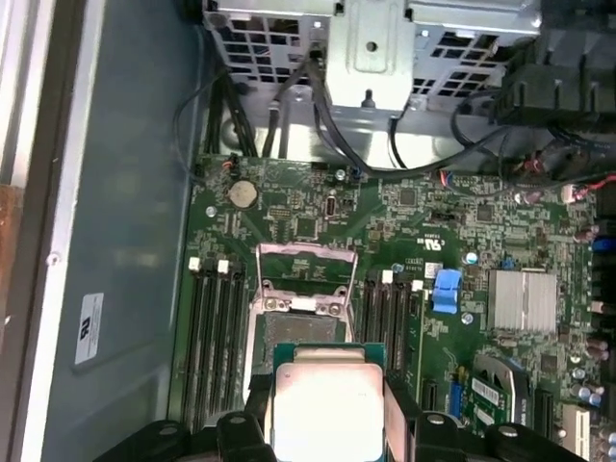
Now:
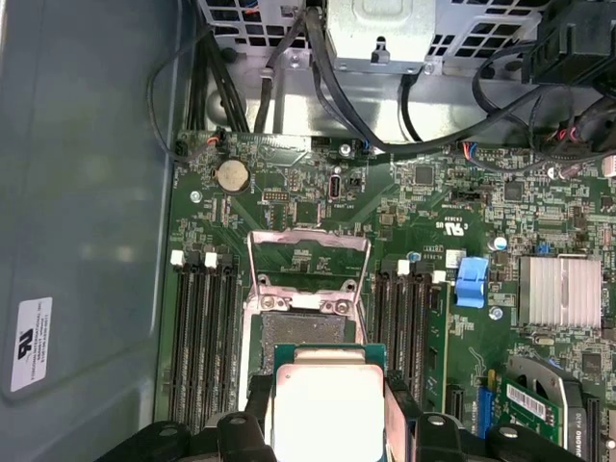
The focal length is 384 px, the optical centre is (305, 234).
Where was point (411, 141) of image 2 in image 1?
[398, 167]
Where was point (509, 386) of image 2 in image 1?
[474, 380]
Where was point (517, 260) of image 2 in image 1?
[486, 272]
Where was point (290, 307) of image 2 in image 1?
[289, 308]
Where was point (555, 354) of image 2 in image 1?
[518, 355]
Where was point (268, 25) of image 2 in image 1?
[276, 67]
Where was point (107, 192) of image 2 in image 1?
[142, 209]
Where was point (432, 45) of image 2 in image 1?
[417, 88]
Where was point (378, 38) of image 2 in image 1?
[367, 91]
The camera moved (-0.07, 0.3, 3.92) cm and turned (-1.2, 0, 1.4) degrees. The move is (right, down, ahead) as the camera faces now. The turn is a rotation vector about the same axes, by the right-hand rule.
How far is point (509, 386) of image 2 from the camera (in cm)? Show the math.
Match in image 1: (474, 380)
Lens distortion: small
Corrected for the turn = (474, 380) rotated by (1.2, 0, -1.4) degrees = (476, 367)
Shift in x = 476 - 509 = -33 px
Pixels from centre = 476 - 305 = 171 px
Depth = (focal length * move right - pixels from centre * move ahead) / shift = (384 * (-0.07) - 171 * 3.92) / (-33) = (-26.88 - 670.32) / (-33) = -697.2 / (-33) = 21.1 cm
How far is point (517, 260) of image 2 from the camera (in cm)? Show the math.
Match in image 1: (486, 272)
Lens distortion: small
Corrected for the turn = (486, 272) rotated by (1.2, 0, -1.4) degrees = (486, 259)
Shift in x = 486 - 517 = -31 px
Pixels from centre = 486 - 305 = 181 px
Depth = (focal length * move right - pixels from centre * move ahead) / shift = (384 * (-0.07) - 181 * 3.92) / (-31) = (-26.88 - 709.52) / (-31) = -736.4 / (-31) = 23.8 cm
